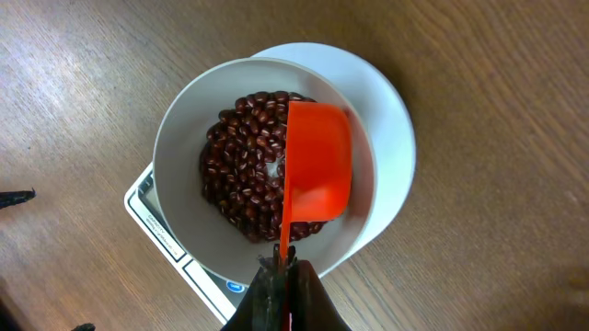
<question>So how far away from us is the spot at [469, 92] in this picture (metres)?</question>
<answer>0.206 m</answer>
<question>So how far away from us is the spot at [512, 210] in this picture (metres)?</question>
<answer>0.210 m</answer>
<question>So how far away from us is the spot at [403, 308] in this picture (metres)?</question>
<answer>0.234 m</answer>
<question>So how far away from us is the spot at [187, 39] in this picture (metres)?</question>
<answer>0.242 m</answer>
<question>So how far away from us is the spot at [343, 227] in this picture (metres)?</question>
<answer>0.170 m</answer>
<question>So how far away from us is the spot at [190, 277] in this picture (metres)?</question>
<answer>0.251 m</answer>
